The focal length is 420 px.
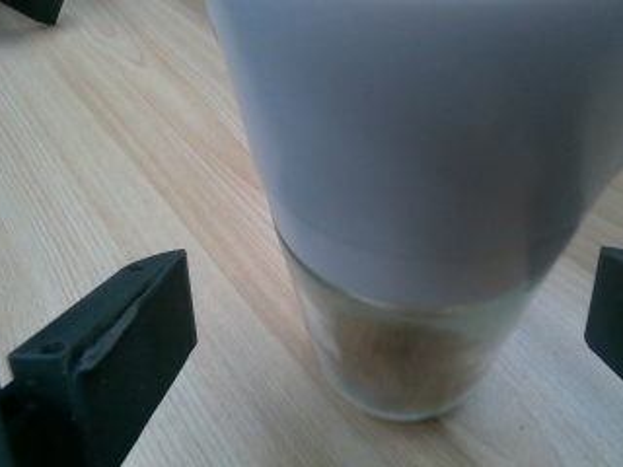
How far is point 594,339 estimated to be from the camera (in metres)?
0.082

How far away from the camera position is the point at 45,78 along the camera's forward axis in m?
0.286

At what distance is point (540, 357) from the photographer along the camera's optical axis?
13.6cm

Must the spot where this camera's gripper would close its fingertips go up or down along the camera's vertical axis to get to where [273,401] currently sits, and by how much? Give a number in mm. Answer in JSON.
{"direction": "down", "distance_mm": 49}

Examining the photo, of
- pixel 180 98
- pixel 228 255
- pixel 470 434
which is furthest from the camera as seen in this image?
pixel 180 98

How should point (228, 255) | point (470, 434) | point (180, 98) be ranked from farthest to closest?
point (180, 98) > point (228, 255) > point (470, 434)

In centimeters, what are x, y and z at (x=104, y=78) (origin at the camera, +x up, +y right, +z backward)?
(9.8, -13.0, -27.9)

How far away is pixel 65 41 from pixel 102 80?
66 millimetres

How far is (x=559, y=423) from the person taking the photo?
0.124 meters

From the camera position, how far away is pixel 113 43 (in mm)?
304

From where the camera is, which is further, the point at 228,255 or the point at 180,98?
the point at 180,98

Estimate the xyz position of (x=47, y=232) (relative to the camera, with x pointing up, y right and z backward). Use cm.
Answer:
(0.0, -11.9, -20.3)

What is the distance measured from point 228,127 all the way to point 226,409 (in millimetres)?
150

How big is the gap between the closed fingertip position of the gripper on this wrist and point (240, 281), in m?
0.076

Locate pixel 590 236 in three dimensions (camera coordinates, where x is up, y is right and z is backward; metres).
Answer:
(-0.001, 0.112, -0.159)

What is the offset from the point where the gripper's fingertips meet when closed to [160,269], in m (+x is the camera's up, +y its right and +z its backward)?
(0.000, -0.047, 0.031)

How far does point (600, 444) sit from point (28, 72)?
36.3 centimetres

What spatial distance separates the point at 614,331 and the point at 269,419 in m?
0.103

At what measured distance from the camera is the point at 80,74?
0.285 metres

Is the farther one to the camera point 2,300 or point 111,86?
point 111,86

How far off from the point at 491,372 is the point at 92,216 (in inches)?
7.17

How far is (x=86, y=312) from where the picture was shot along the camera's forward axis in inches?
2.70

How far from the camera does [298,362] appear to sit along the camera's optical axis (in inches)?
5.80

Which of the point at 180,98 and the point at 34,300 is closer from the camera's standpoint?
the point at 34,300

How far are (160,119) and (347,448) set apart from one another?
200 mm

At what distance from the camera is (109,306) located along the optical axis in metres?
0.070

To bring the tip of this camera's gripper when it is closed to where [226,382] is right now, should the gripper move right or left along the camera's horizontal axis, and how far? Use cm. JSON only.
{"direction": "left", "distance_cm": 4.7}
